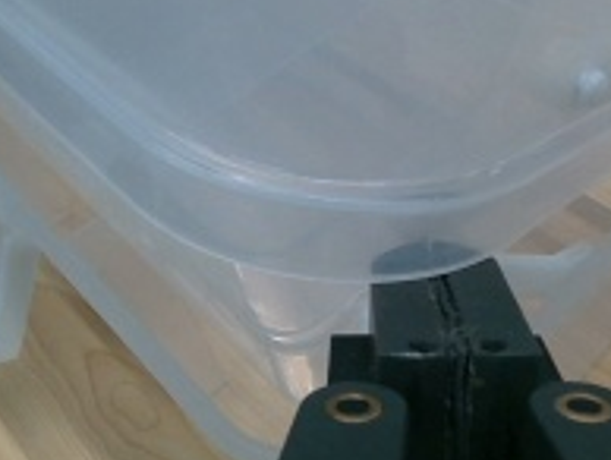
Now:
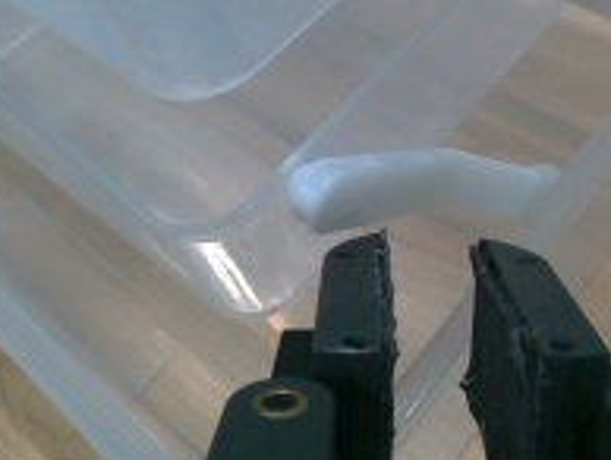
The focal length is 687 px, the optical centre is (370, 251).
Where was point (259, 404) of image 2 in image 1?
on the gripper
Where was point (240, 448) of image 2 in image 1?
on the gripper
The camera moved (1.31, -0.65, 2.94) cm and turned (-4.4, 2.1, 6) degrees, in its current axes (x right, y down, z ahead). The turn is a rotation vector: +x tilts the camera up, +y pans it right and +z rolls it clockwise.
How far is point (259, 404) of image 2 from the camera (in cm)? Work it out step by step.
In image 1: it moves with the camera, so can't triangulate
Depth by eye ≈ 7.3 cm
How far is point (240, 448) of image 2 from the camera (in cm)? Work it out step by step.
In image 1: it moves with the camera, so can't triangulate
Depth by eye ≈ 6.5 cm
